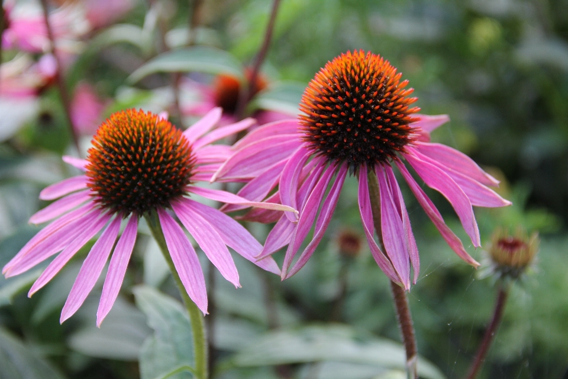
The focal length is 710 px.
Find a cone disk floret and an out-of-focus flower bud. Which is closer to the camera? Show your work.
Cone disk floret: pixel (358, 109), depth ≈ 21.2 cm
Out-of-focus flower bud: pixel (512, 252), depth ≈ 24.3 cm
Depths: 21.2 < 24.3
Closer: cone disk floret
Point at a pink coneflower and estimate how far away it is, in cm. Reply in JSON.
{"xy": [358, 143], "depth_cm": 20.8}
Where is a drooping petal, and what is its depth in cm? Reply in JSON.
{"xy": [393, 231], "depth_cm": 19.6}
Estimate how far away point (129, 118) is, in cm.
23.3
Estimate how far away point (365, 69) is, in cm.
21.7
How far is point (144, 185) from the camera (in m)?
0.219
